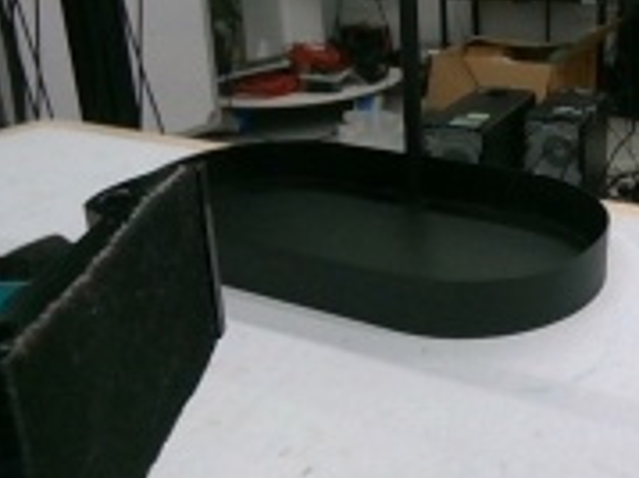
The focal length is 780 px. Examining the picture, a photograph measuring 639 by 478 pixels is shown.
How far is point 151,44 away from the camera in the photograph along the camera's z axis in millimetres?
2459

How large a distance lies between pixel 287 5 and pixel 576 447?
10.091 ft

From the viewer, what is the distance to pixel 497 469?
0.911 feet

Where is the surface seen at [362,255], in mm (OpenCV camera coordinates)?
(26, 9, 452)

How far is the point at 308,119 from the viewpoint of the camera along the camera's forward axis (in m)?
3.119

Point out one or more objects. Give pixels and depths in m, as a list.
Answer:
- tray (405, 233): 0.474 m

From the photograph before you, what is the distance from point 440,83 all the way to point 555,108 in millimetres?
981

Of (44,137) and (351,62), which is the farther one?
(351,62)

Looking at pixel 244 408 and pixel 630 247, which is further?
pixel 630 247

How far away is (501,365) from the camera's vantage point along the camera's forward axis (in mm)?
335

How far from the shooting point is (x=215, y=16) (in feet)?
10.246

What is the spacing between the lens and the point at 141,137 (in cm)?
72.2

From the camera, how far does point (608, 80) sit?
110.52 inches

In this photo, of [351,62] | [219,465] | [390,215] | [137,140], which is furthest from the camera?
[351,62]

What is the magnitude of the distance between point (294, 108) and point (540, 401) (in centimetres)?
289.1

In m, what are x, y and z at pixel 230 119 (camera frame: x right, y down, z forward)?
(-0.329, -0.463, 3.060)

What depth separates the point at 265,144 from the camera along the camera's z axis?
562mm

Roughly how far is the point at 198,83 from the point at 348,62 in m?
0.772
